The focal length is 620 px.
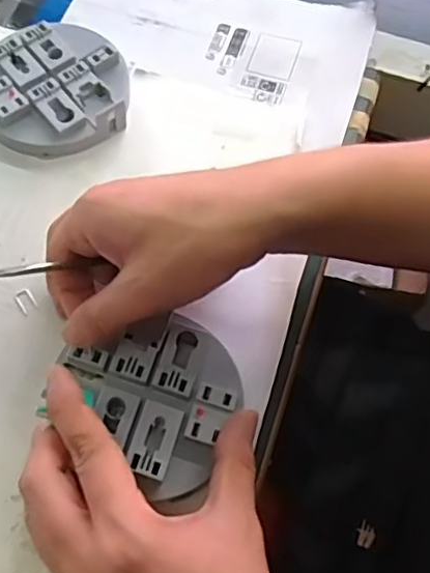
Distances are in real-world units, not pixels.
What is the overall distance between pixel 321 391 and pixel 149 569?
0.32m

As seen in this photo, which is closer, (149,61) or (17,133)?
(17,133)

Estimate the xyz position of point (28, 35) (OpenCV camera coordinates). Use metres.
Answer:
(-0.127, -0.171, 0.413)

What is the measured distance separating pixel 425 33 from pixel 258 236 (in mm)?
1496

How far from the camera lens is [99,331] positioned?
300mm

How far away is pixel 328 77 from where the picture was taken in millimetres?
436

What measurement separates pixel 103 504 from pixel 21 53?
12.02 inches

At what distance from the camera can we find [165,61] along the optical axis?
0.44 meters

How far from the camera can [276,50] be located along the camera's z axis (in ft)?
1.50

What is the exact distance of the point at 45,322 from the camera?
35.3 centimetres

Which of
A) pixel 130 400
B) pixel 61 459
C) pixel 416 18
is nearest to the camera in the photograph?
pixel 61 459

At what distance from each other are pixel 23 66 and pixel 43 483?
0.28 metres

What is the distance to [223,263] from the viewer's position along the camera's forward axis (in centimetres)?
28.3

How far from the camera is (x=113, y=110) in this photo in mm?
398

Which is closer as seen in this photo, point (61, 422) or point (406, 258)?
point (61, 422)

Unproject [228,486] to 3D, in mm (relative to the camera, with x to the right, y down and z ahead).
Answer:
(6, 93, 292)

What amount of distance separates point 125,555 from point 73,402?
0.233ft

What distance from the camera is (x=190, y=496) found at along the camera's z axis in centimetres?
31.7

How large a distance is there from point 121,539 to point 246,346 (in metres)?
0.15

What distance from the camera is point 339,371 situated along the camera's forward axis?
54.2 cm

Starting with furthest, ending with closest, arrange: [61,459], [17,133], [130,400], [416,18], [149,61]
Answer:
[416,18] > [149,61] > [17,133] > [130,400] > [61,459]

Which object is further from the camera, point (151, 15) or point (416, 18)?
point (416, 18)

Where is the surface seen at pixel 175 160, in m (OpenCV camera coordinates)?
(-0.027, -0.085, 0.418)
